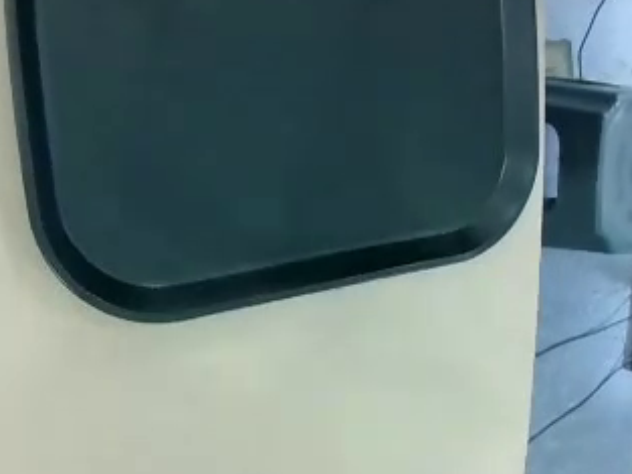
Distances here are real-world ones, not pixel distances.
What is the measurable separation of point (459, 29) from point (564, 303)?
1397 millimetres

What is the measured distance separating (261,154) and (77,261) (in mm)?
96

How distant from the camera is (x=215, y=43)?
0.317 meters

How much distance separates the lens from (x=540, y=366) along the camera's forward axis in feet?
5.401

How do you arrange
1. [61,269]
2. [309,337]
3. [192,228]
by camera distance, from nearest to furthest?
[61,269], [192,228], [309,337]

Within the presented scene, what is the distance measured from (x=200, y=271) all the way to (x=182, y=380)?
0.056m

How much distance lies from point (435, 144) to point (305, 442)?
0.564ft

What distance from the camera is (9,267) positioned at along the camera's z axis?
30.0 centimetres

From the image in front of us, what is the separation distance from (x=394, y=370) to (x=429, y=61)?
0.167 m

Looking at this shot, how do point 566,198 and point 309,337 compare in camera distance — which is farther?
point 566,198

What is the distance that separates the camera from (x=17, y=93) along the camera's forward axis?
0.898 ft

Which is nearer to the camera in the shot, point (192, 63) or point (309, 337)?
point (192, 63)

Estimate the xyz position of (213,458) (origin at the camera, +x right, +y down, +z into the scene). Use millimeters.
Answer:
(-53, 113, 357)

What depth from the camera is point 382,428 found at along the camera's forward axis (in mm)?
398

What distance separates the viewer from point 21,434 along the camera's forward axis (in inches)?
12.33

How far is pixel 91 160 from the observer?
302mm

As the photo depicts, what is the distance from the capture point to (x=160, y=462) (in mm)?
346

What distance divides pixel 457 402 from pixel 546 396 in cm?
137.7

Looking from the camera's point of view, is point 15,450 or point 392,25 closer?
point 15,450

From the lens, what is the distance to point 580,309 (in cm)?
167.2

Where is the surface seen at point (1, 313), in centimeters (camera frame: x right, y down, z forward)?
(-14.0, 3.2, 30.2)

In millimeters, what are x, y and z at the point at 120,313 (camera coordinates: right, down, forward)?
(-85, 32, 308)

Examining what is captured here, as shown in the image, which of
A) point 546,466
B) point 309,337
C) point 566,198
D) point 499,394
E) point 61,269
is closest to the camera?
point 61,269
